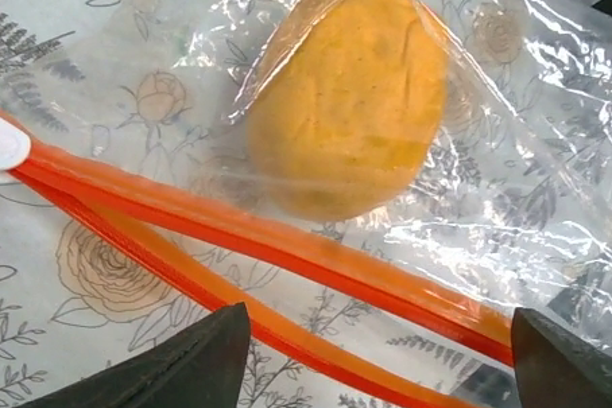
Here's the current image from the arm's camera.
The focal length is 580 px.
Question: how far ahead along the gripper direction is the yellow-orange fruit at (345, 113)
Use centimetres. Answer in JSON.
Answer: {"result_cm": 6.5}

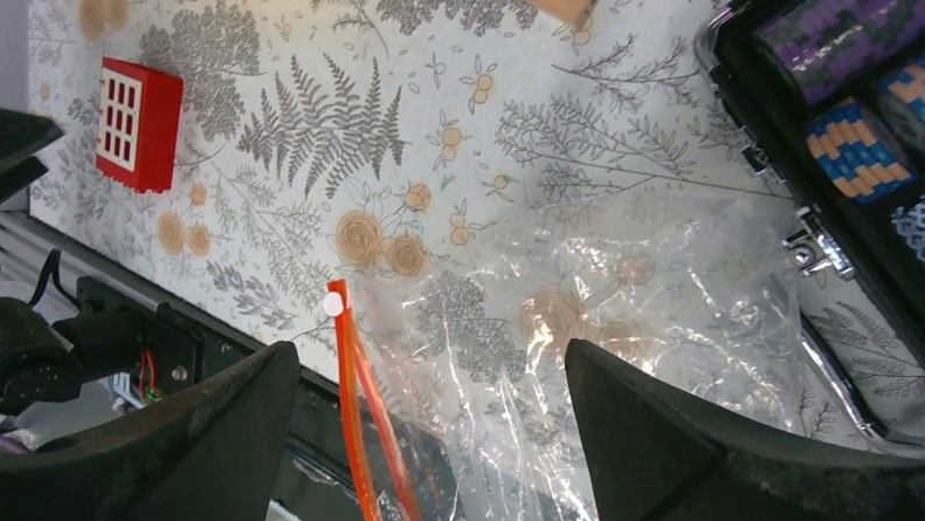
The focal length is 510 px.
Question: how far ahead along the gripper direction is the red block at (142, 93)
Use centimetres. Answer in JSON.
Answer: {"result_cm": 29.3}

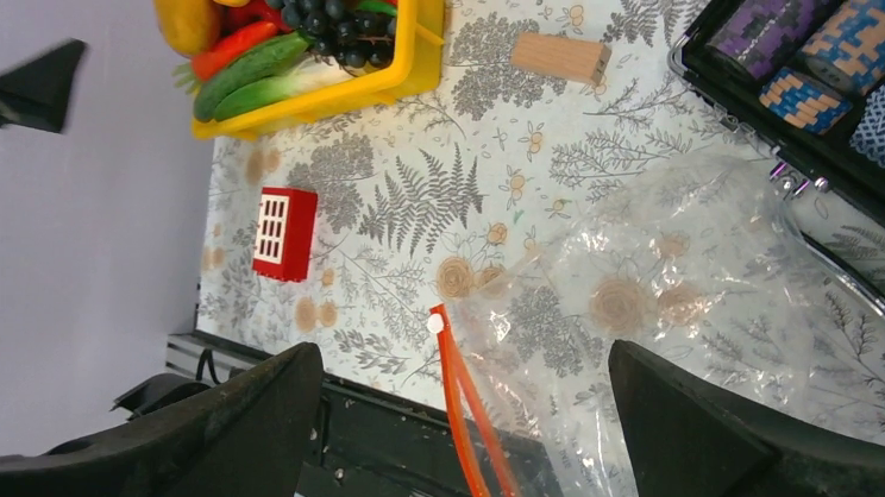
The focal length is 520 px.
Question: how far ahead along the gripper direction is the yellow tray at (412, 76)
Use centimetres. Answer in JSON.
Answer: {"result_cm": 33.4}

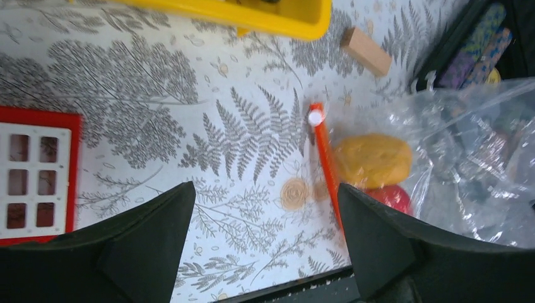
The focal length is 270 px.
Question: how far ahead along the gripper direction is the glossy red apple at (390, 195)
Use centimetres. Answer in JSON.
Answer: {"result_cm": 8.5}

